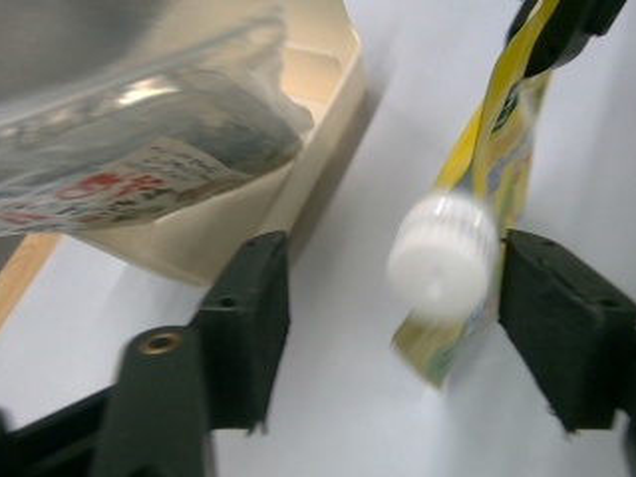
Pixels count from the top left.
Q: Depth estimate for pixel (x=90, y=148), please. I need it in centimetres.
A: 15.7 centimeters
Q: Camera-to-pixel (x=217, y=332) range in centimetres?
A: 7.4 centimeters
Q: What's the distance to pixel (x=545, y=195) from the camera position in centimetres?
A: 28.0 centimeters
